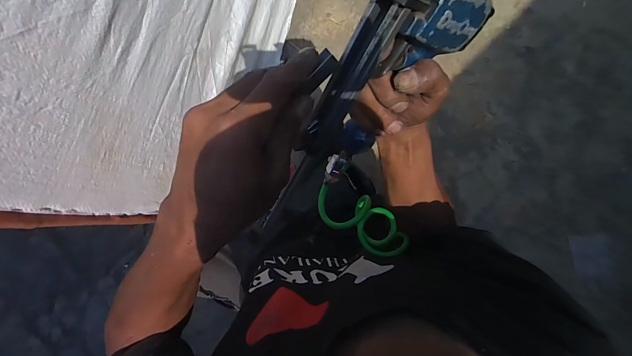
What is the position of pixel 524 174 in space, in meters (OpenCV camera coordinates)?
(0.582, -0.010, 0.832)

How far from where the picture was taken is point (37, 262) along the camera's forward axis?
3.049 ft

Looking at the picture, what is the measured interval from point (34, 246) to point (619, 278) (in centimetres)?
181.6

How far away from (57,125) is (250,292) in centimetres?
30.8

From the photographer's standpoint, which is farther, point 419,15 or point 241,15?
point 241,15

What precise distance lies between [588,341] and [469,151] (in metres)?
0.733

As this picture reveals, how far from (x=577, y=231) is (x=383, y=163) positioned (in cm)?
85.7

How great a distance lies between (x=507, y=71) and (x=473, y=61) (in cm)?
9.8

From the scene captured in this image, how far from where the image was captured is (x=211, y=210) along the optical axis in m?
0.191

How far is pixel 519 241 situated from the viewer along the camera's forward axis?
0.794 metres

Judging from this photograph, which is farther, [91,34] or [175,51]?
[175,51]

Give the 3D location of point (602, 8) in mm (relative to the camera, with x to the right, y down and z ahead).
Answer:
(825, -487, 857)

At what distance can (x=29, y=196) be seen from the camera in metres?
0.346

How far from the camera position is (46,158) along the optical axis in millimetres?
353

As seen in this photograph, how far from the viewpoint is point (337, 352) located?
0.235 meters

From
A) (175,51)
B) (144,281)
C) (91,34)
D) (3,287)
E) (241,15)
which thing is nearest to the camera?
(144,281)

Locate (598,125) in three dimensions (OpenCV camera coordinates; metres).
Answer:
(0.790, -0.146, 0.831)

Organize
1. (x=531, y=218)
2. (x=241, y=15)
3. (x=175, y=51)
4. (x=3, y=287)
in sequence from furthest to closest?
(x=3, y=287) > (x=531, y=218) > (x=241, y=15) > (x=175, y=51)

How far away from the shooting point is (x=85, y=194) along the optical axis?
0.416 m

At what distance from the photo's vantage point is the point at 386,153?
367 mm

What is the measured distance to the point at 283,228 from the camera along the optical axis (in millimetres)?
609

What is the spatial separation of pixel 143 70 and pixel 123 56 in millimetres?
41

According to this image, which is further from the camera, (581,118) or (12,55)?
(581,118)
